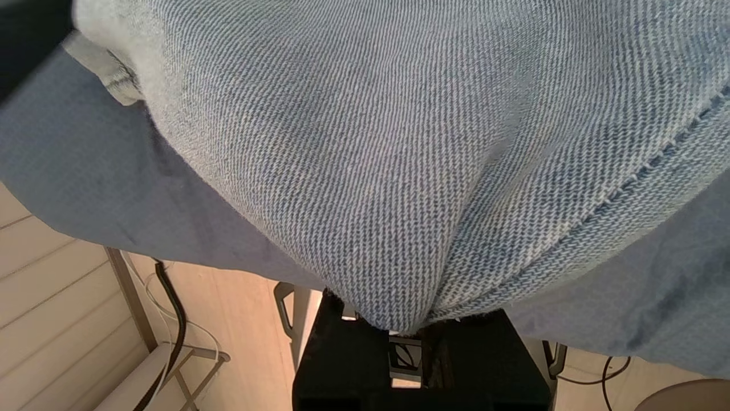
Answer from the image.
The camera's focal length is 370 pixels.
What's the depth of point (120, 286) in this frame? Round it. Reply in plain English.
Measured from the camera, point (120, 286) is 4 ft away.

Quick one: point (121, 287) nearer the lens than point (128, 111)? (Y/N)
N

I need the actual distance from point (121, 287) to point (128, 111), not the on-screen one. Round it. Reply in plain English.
The distance of point (121, 287) from point (128, 111) is about 5 ft.

